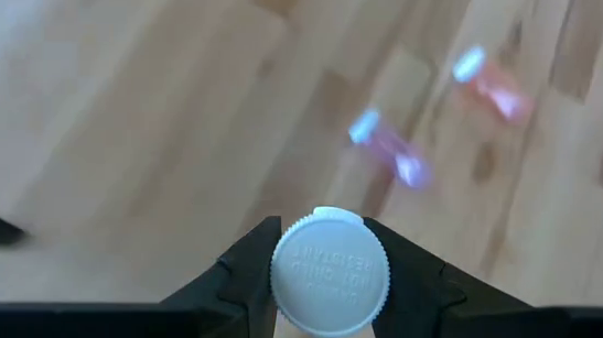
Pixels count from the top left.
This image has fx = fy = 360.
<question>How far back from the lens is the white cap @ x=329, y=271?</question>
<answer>76 mm</answer>
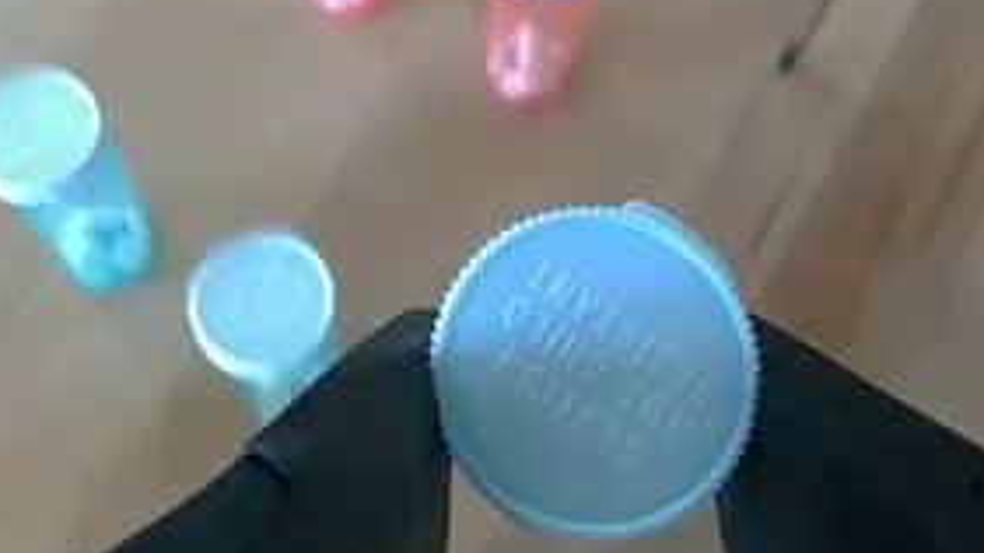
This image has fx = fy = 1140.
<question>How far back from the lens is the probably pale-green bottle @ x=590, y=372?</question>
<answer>90 mm</answer>
